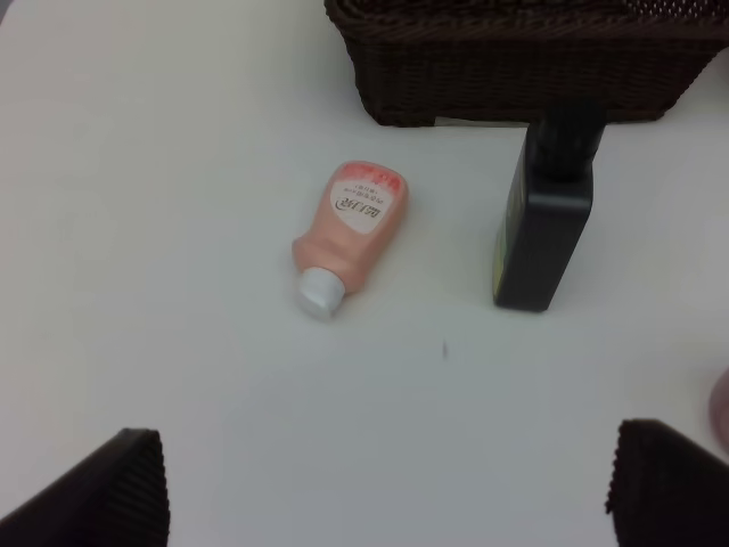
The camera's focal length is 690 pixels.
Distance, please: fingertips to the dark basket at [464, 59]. about 39.2cm
